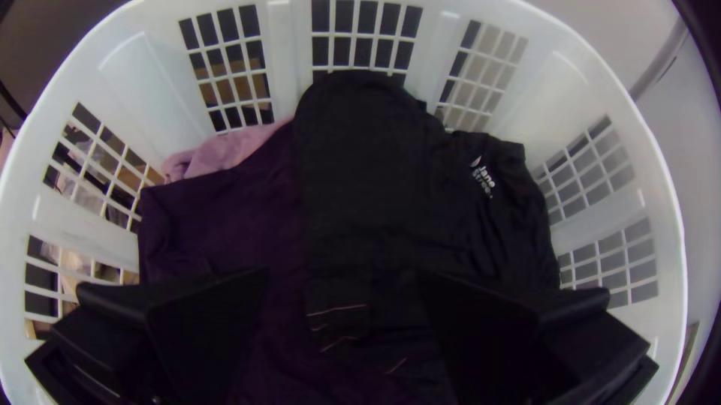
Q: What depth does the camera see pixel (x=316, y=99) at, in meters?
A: 0.24 m
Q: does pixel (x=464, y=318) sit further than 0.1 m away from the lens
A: no
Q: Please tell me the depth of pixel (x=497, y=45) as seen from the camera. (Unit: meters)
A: 0.20 m
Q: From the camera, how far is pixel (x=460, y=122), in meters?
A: 0.30 m
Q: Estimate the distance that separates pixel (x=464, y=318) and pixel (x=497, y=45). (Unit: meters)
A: 0.27 m
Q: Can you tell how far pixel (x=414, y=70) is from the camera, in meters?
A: 0.24 m
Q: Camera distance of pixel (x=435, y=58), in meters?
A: 0.22 m
